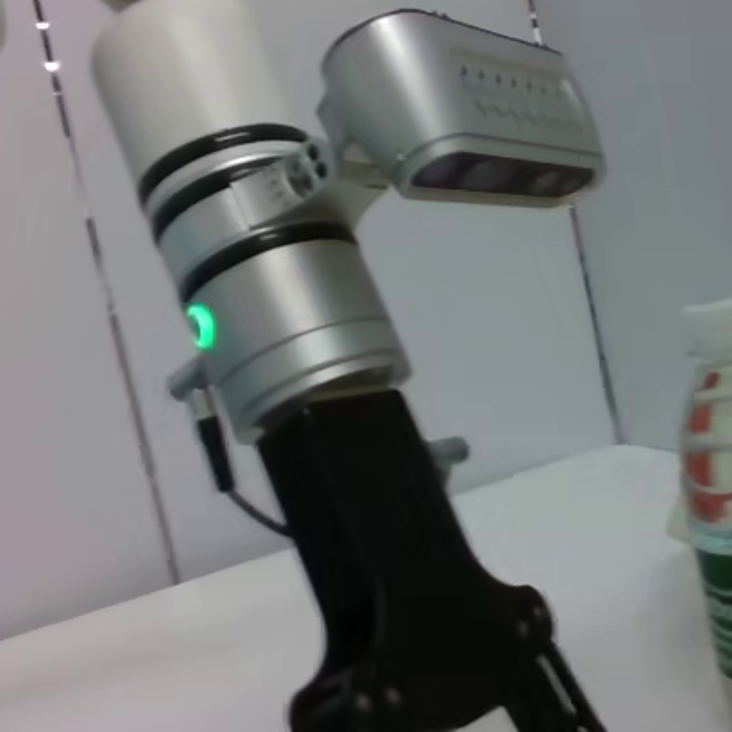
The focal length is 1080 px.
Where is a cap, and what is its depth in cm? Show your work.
Location: (722, 328)
Opposite edges: (718, 302), (731, 350)
Apparent size = √((731 - 718)² + (350 - 302)²) = 50 px
True size ≈ 2.0 cm
Distance from the camera = focal length × true size / apparent size = 1080 × 2.0 / 50 = 43.2 cm
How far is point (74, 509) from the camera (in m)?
0.84
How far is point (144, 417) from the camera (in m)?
0.86
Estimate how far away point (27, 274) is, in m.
0.82
